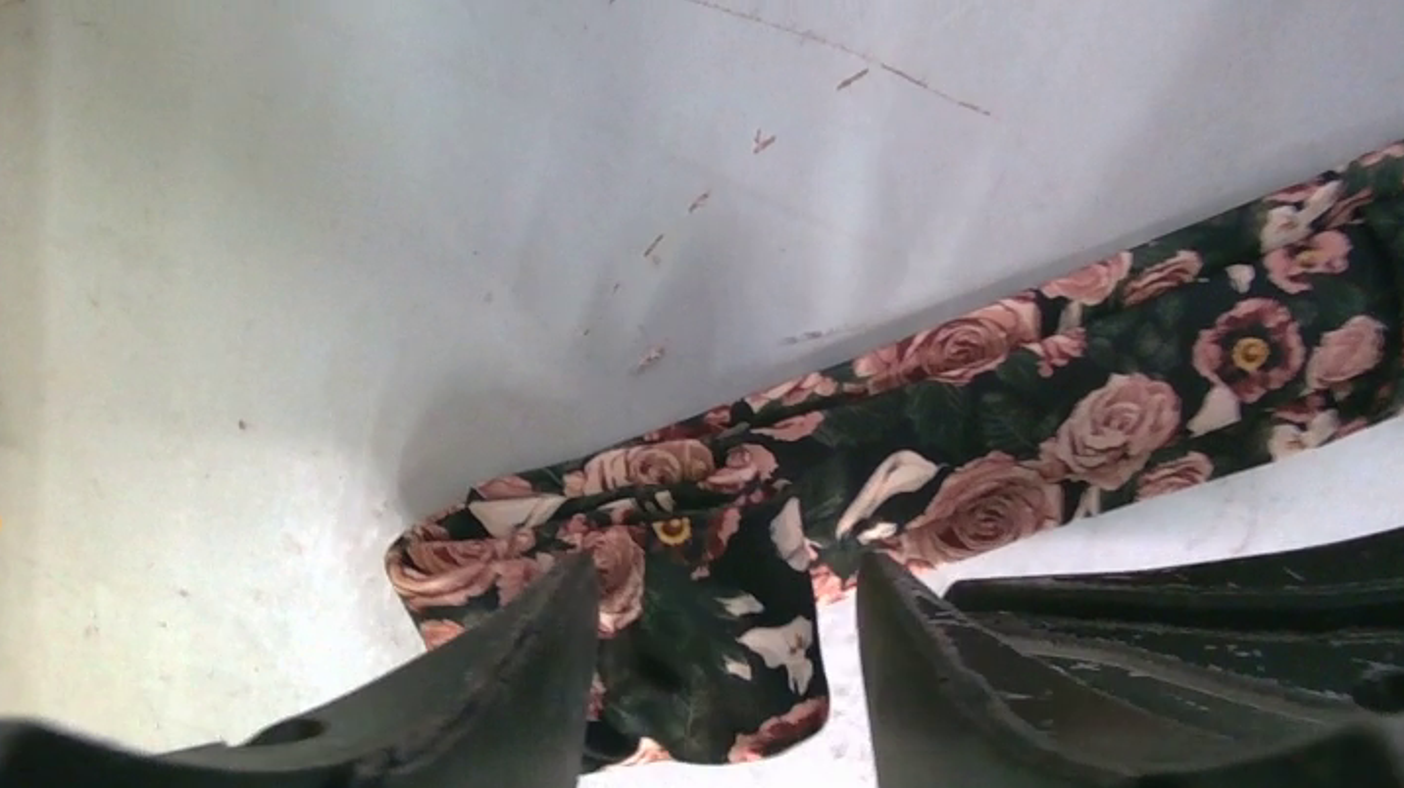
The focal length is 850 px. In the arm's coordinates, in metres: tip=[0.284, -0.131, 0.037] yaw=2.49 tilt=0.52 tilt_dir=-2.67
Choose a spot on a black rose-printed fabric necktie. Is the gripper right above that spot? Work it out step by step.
Black rose-printed fabric necktie: pixel (1344, 300)
Going straight down, the gripper lands at: (715, 570)
Offset right in the image ≈ 0.143 m
Offset up in the image ≈ 0.036 m
Image right, in the arm's axes = (cos(yaw), sin(yaw)) = (cos(2.49), sin(2.49)) = (-0.795, 0.606)
Image up, in the arm's axes = (-sin(yaw), cos(yaw)) = (-0.606, -0.795)
Move = offset right · image right + offset up · image up = 0.143 · (-0.795, 0.606) + 0.036 · (-0.606, -0.795) = (-0.136, 0.058) m
New position = tip + move = (0.284, -0.131) + (-0.136, 0.058) = (0.148, -0.073) m
Distance to move = √((-0.136)² + 0.058²) = 0.148 m
Lined up (within 0.02 m)? 0.148 ≥ 0.02, so no
